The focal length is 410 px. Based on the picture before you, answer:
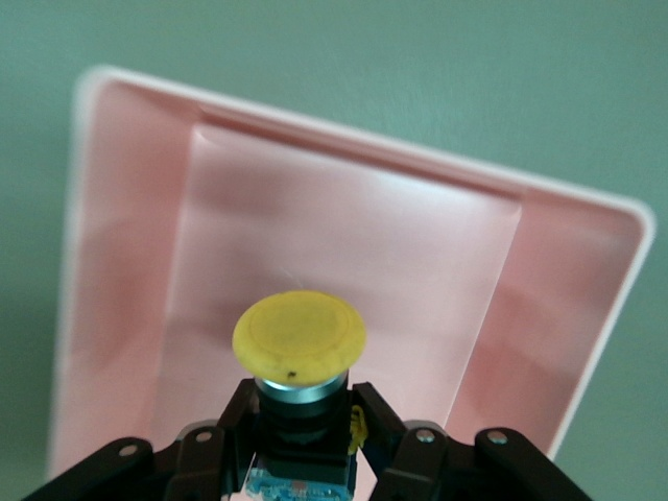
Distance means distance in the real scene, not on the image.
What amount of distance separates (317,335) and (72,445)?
18.5 cm

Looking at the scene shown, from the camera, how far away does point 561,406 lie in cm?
19.1

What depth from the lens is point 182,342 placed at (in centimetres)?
29.3

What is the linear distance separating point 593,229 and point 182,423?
30.6 centimetres

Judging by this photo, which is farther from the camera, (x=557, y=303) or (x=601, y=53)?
(x=601, y=53)

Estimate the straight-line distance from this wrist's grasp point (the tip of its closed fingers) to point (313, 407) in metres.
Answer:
0.04

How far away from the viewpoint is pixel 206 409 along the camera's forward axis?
307 millimetres

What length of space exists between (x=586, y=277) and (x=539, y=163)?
9.6 cm

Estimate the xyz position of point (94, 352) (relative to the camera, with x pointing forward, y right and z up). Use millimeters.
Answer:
(214, -129, -53)

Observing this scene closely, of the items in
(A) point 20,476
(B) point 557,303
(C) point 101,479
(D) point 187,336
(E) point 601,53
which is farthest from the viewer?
(A) point 20,476

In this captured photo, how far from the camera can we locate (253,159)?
26.0 cm

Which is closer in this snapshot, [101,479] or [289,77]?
[101,479]

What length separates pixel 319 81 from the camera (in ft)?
0.81

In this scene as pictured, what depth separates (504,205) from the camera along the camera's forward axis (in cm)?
26.2

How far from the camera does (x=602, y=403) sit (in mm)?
298

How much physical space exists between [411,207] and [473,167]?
90mm

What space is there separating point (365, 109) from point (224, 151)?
3.69 inches

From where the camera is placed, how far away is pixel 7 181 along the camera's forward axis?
26.7cm

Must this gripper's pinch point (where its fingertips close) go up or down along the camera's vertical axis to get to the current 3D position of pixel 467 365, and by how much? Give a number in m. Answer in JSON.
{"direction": "down", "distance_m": 0.022}

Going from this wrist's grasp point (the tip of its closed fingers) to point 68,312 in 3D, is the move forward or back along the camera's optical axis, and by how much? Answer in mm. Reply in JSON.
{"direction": "forward", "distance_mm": 25}

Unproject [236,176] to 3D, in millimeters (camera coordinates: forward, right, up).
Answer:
(263, -65, 49)

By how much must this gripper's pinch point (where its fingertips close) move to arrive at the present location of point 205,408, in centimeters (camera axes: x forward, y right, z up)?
(14.3, -8.9, -6.0)

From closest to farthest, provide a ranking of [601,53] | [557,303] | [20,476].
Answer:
[557,303] → [601,53] → [20,476]

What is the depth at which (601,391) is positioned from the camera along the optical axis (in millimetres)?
296

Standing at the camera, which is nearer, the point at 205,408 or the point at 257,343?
the point at 257,343

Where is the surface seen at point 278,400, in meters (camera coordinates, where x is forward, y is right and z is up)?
(0.120, -0.017, -0.044)

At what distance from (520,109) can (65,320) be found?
0.28 meters
